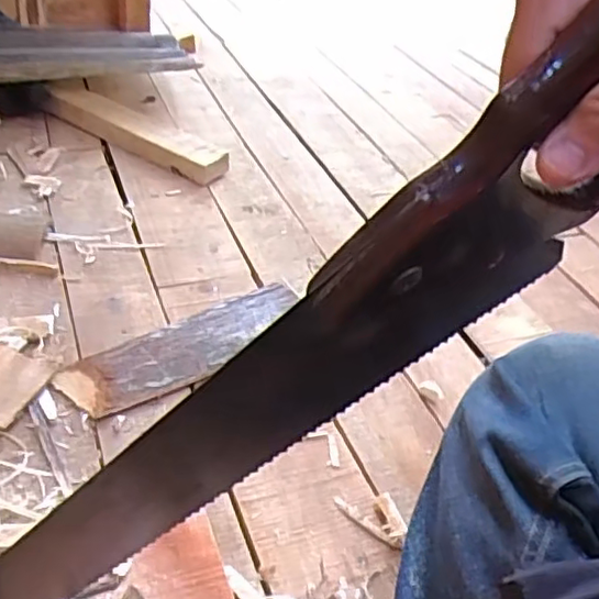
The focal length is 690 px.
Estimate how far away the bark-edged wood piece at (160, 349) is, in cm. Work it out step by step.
Edges: (56, 390), (297, 294)
Actual size ≈ 24.5 cm
Size in the image = √((297 − 56)² + (390 − 294)²) = 259 px
Depth = focal length × actual size ÷ size in the image = 690 × 24.5 ÷ 259 = 65.3 cm
